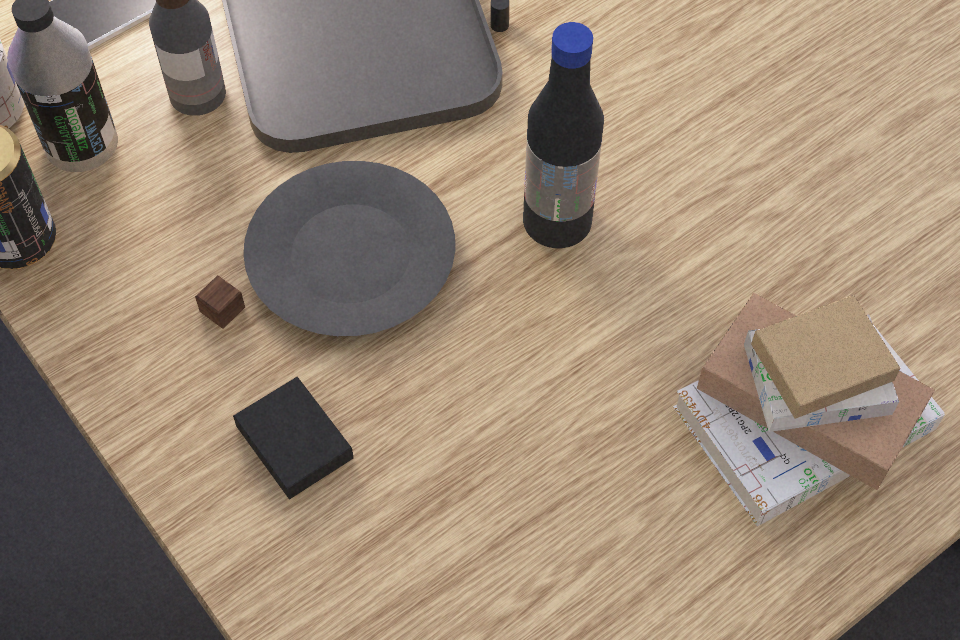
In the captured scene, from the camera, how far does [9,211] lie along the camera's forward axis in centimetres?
116.4

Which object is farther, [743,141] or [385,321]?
[743,141]

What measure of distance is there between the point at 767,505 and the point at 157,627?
1.158 metres

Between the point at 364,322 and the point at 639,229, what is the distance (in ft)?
0.833

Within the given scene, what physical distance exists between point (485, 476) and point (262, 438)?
0.176m

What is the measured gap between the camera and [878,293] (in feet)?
4.004

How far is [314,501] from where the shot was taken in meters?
1.121

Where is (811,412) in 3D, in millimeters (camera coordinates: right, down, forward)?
(243, 68, 1066)

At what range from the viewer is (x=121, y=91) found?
133.2 centimetres

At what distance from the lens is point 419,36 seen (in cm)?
136.3

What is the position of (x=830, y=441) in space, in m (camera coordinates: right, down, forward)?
(0.262, 0.091, 1.084)

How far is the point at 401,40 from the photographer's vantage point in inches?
53.56

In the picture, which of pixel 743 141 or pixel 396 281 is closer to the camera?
pixel 396 281

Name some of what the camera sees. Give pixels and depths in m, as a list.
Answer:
- bottle (563, 145): 1.123 m
- cap (499, 15): 1.350 m

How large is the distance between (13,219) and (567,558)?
1.706 ft

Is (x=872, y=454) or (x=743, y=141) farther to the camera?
(x=743, y=141)

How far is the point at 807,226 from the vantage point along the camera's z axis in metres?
1.256

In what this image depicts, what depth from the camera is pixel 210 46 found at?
1.263 meters
